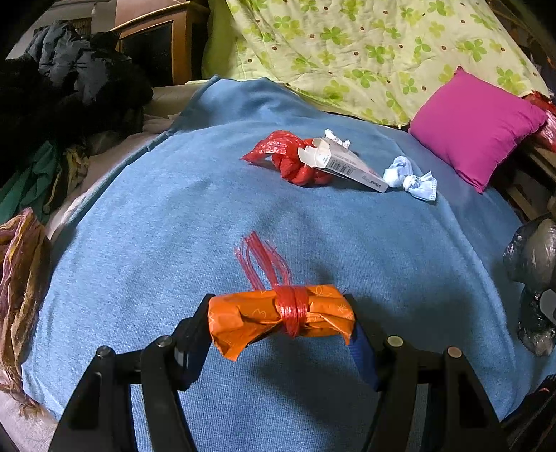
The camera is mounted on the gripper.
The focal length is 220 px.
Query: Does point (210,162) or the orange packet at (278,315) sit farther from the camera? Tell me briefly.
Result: Farther: point (210,162)
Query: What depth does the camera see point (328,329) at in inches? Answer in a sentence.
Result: It's roughly 3 in from the lens.
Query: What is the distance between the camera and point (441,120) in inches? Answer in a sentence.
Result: The depth is 18 in.
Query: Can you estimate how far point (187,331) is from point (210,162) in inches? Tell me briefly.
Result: Somewhere around 10 in.
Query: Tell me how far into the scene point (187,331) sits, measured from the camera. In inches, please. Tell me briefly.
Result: 3 in, roughly.
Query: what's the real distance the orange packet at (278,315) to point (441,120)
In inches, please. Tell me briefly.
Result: 27 in
